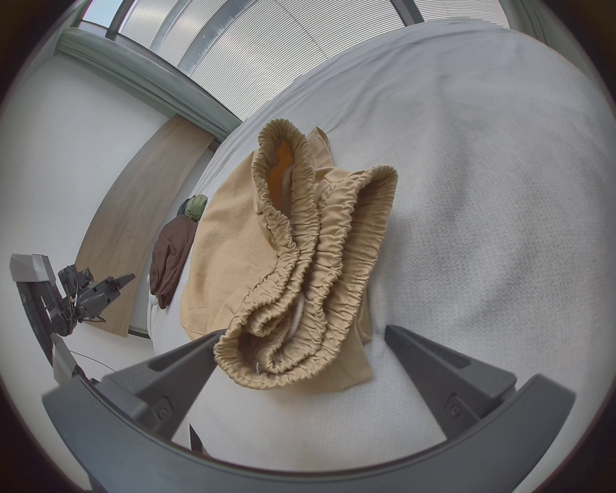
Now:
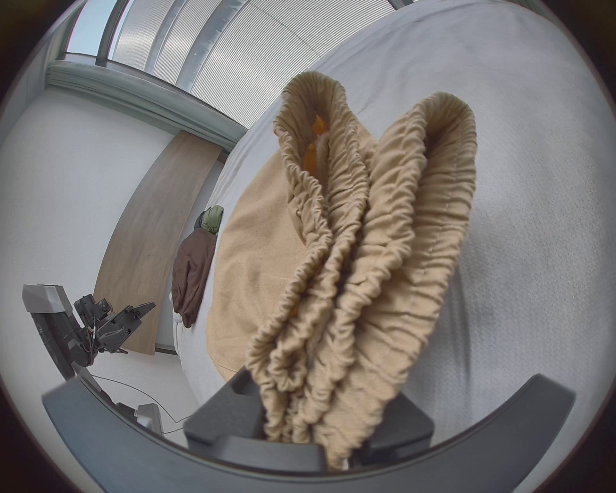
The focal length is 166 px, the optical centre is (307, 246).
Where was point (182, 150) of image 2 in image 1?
[174, 134]
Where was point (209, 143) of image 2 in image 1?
[202, 131]
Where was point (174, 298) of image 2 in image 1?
[151, 280]
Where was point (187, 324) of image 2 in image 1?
[163, 305]
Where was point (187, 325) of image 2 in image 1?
[162, 306]
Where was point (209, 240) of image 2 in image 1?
[190, 227]
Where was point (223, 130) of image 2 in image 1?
[217, 119]
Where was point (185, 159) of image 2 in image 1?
[176, 144]
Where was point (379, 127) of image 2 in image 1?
[341, 148]
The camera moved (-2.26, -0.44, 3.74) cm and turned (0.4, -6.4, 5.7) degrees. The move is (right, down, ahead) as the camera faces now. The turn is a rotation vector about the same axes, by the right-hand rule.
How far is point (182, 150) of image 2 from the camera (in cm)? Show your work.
Match in image 1: (174, 134)
Lens distortion: too large to triangulate
Depth ≈ 93.7 cm
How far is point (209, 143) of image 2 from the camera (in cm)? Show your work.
Match in image 1: (202, 131)
Lens distortion: too large to triangulate
Depth ≈ 110.3 cm
